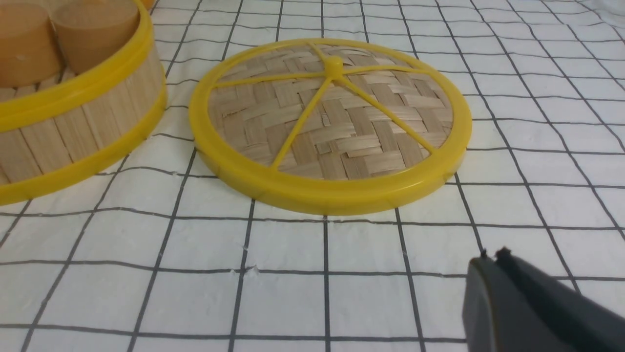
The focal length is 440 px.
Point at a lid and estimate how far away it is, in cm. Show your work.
Position in the image: (332, 121)
Edges: (191, 127), (471, 127)
Apparent size = 471 - 191 = 280 px
True size: about 20.6 cm
Distance from the camera = focal length * true size / apparent size = 440 * 20.6 / 280 = 32.4 cm
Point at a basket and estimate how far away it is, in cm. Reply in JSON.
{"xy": [73, 121], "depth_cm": 28.0}
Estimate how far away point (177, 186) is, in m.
0.302
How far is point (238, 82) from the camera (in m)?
0.359
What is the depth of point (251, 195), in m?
0.295
